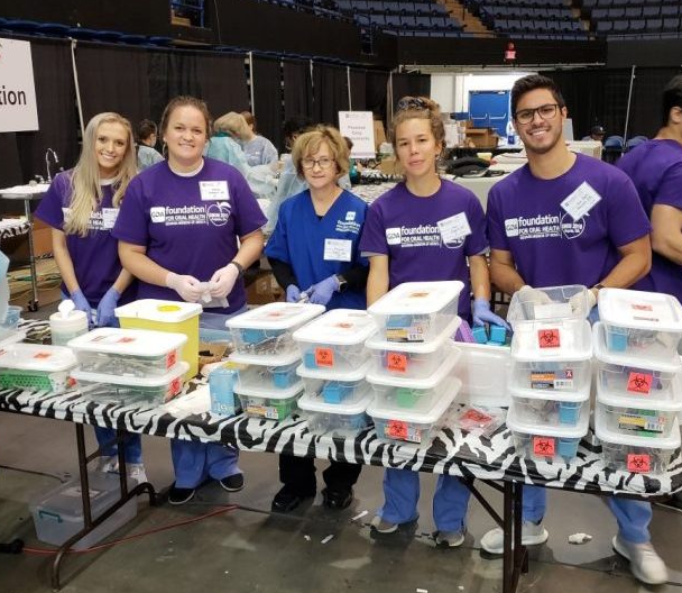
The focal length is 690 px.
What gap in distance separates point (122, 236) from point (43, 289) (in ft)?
13.1

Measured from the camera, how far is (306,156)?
228 centimetres

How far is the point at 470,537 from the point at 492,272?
95cm

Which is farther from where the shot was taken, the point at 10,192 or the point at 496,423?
the point at 10,192

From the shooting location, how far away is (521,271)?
2.16m

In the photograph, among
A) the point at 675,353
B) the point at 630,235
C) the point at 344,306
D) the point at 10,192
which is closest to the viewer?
the point at 675,353

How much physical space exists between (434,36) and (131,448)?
12607 millimetres

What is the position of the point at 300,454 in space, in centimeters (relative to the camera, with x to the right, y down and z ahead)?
(-11, 41, 179)

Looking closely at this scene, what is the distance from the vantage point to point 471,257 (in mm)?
2218

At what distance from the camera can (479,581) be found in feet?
7.20

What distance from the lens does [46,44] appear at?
6392 mm

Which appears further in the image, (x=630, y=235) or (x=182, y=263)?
(x=182, y=263)

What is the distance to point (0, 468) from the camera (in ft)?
10.1

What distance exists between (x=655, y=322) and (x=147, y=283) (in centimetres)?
170

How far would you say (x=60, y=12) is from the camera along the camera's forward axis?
6.50 metres

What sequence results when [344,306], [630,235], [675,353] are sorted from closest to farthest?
[675,353] < [630,235] < [344,306]

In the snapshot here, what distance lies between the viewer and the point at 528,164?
2116mm

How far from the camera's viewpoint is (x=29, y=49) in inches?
244

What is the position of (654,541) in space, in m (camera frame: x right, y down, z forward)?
(1.08, 0.84, 2.37)

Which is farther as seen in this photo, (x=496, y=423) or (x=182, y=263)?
(x=182, y=263)

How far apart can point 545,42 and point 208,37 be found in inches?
301

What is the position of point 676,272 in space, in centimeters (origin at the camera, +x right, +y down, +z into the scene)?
(109, -8, 223)

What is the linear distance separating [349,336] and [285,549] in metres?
1.05
